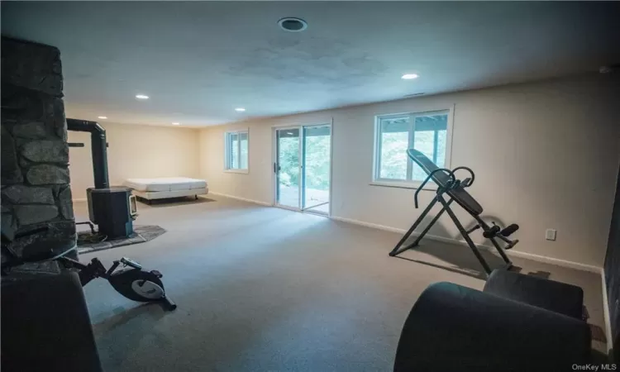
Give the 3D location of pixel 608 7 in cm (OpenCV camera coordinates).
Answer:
(167, -100, 162)

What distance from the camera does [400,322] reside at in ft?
7.06

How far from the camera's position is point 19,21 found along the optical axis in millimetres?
1821

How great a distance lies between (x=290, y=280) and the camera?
9.34ft

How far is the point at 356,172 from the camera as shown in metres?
5.08

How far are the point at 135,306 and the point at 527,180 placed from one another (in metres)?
4.23

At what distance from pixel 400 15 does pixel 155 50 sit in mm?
1942

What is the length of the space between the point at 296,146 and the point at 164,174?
4.78 m

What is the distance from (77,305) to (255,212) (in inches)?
189

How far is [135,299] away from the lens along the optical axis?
91.0 inches

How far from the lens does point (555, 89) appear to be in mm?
3166

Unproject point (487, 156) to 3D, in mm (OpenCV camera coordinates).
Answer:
(2247, -372, 3670)

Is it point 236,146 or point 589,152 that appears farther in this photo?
point 236,146

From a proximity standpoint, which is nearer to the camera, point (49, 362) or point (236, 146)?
point (49, 362)

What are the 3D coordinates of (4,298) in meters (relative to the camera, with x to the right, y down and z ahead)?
(-1.24, 0.46, 1.17)

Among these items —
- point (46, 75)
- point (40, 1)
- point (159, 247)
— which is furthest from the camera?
point (159, 247)

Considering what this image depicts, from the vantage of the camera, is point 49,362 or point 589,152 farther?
point 589,152

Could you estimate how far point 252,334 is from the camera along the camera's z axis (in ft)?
6.55

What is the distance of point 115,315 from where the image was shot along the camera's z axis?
7.27 ft

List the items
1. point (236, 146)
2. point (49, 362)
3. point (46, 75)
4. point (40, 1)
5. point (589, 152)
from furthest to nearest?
point (236, 146), point (589, 152), point (46, 75), point (40, 1), point (49, 362)

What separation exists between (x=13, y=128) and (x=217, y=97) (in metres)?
2.53

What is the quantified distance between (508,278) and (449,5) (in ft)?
5.68

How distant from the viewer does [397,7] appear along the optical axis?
1658 mm
